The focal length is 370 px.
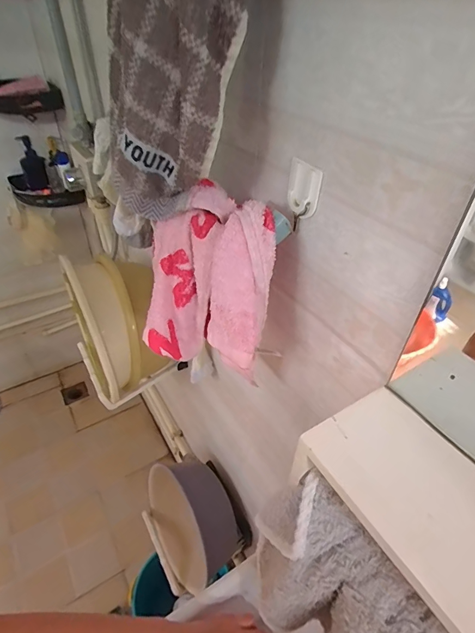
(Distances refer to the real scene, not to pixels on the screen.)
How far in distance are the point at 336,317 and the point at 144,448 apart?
145.7cm

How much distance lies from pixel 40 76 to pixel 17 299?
2.658ft

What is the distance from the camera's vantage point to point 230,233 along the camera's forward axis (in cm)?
32.4

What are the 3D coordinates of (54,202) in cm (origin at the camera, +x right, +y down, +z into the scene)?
(-62.9, -39.0, 127.1)

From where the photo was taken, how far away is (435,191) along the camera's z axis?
9.00 inches

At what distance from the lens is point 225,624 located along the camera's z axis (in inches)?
17.51

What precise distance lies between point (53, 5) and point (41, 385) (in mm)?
1479

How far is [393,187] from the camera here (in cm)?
25.4

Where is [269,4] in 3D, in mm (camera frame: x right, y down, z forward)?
(26, -255, 303)

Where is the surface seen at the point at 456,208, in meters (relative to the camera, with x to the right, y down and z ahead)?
(0.130, -0.064, 0.220)

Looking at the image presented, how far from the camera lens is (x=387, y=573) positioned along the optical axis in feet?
0.856

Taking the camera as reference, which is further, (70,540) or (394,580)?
(70,540)

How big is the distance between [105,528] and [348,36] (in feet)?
4.952

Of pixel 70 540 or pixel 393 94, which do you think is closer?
pixel 393 94

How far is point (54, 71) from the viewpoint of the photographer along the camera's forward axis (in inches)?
49.32

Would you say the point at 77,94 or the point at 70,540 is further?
the point at 70,540

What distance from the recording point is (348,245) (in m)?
0.308

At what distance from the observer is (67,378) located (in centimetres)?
177.5

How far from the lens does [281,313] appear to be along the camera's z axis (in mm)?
431

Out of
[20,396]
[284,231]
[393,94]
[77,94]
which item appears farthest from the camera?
[20,396]

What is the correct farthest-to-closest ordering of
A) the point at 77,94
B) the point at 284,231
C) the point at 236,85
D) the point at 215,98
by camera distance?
1. the point at 77,94
2. the point at 236,85
3. the point at 284,231
4. the point at 215,98

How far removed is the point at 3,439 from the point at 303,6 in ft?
5.847

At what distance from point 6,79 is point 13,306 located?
2.770 feet
